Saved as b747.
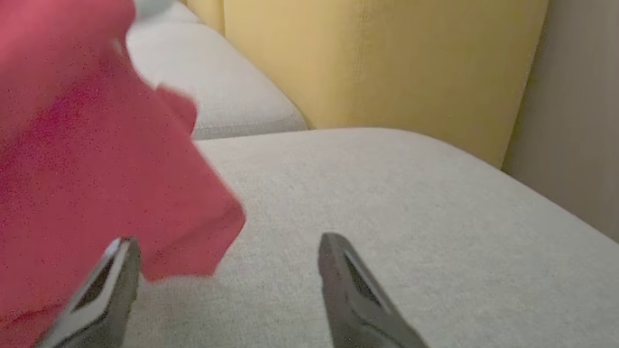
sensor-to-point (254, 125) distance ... 69.2 cm
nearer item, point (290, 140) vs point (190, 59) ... point (290, 140)
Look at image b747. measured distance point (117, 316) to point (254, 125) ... 62.2 cm
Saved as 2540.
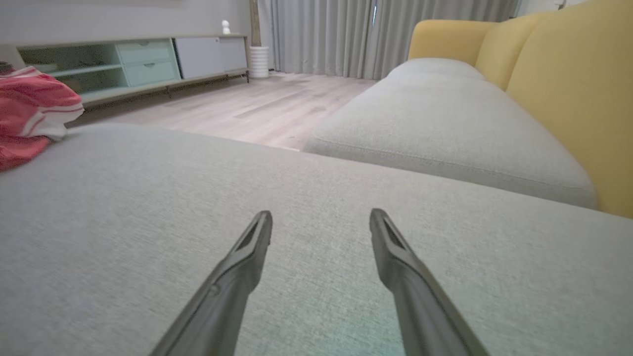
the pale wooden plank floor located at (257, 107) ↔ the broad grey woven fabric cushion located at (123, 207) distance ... 195.3 cm
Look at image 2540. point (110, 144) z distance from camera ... 35.0 cm
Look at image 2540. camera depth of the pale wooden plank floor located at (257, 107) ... 199.0 cm
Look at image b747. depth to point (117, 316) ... 8.1 cm
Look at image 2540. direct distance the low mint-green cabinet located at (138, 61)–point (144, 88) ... 18.6 cm
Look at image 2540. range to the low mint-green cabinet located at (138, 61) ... 175.3 cm
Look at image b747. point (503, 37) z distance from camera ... 71.2 cm
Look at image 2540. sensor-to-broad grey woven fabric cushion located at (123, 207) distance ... 21.5 cm
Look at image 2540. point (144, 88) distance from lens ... 182.7 cm
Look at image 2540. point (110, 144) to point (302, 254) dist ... 36.4 cm
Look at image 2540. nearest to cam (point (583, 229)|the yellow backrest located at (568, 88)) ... point (583, 229)
